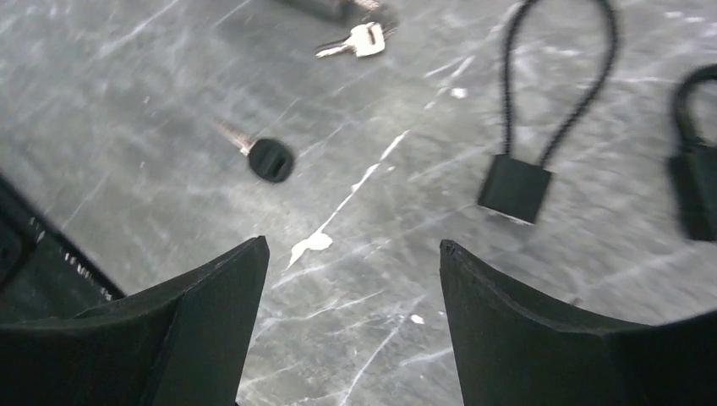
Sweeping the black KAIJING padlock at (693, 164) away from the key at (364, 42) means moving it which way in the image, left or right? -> Right.
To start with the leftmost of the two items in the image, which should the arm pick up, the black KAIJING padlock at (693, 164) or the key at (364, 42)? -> The key.
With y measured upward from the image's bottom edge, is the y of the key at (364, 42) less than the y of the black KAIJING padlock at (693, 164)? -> No.
